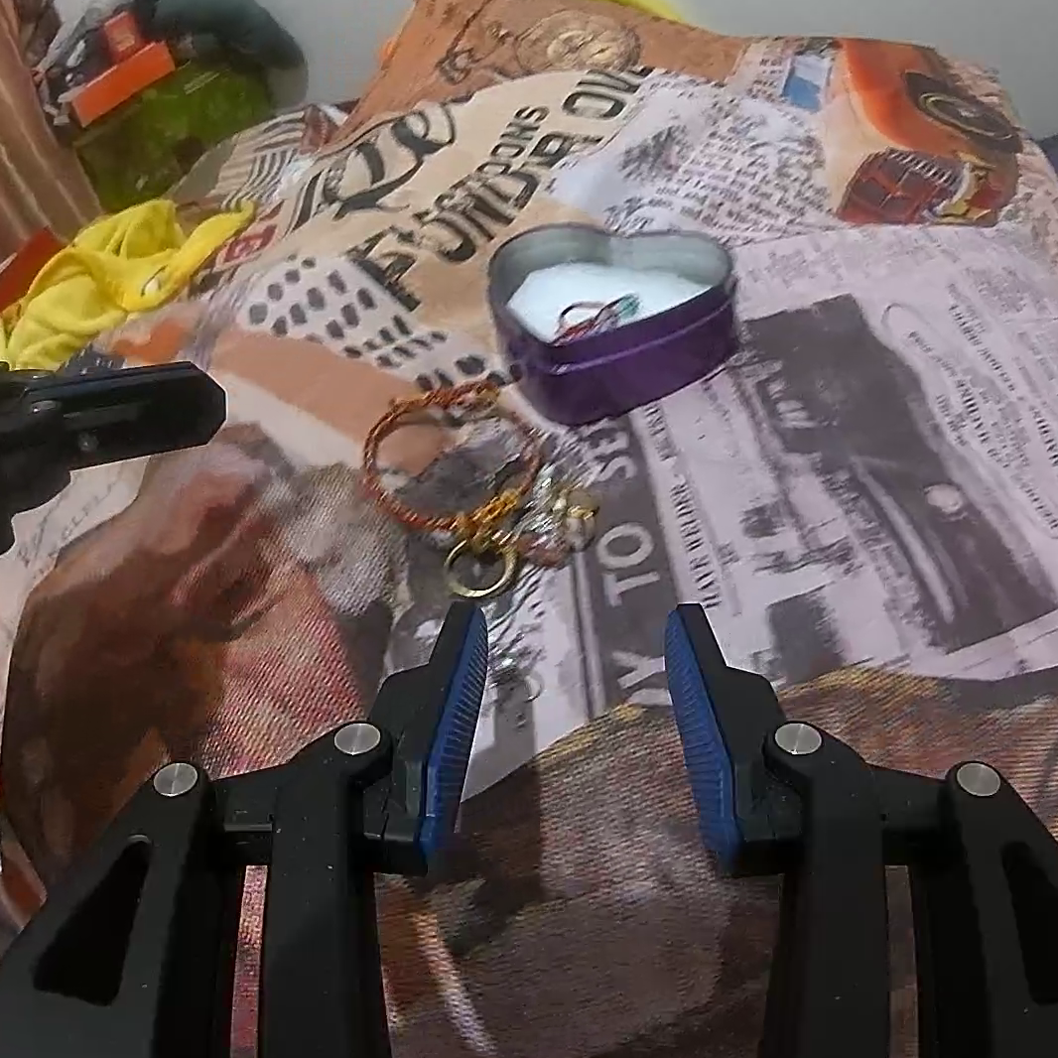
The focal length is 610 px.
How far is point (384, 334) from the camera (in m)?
0.244
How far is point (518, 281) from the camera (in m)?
0.253
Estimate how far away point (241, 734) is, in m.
0.123
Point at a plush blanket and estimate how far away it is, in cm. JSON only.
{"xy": [936, 373], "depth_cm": 20.6}
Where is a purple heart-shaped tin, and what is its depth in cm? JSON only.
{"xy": [618, 333], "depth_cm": 19.6}
